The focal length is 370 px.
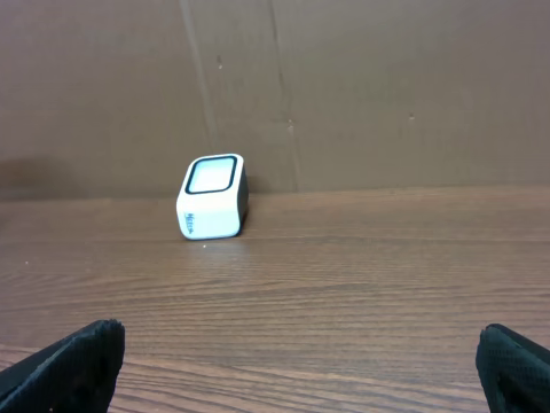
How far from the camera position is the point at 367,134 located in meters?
0.57

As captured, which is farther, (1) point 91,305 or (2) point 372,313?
(1) point 91,305

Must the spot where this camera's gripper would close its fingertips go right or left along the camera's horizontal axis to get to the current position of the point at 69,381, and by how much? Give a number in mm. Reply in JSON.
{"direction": "left", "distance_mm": 49}

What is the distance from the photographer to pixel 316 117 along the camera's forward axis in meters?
0.58

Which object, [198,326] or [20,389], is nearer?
[20,389]

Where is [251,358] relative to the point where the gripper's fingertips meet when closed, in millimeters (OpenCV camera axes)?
(-27, 100, 235)

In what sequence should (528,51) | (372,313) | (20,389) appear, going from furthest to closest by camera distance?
(528,51) → (372,313) → (20,389)

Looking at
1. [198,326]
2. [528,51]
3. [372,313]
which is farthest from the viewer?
[528,51]

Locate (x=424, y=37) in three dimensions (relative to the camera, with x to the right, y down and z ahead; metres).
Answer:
(0.204, -0.230, 0.489)

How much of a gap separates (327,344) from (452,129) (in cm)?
37.6

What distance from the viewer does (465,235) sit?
0.44 m

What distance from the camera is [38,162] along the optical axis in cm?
80.0

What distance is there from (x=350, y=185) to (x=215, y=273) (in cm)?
27.6

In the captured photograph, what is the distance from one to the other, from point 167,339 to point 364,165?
1.266 feet

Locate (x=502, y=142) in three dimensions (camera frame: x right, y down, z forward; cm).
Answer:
(33.0, -9.2, 51.3)

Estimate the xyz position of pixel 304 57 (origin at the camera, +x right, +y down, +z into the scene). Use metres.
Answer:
(0.044, -0.221, 0.550)

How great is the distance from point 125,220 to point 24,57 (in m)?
0.35

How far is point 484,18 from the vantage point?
0.46 m

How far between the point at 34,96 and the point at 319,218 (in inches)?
23.32

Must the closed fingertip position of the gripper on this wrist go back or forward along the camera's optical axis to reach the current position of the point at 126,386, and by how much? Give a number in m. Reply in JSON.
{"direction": "forward", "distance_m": 0.233}

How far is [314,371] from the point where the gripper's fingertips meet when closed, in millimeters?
235

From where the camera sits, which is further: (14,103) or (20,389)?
(14,103)

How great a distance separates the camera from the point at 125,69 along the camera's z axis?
0.65 meters

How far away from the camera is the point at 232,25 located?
56.1 cm

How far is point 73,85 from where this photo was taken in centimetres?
69.2

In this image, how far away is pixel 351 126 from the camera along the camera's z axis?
57.2 cm

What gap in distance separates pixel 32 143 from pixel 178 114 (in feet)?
1.15
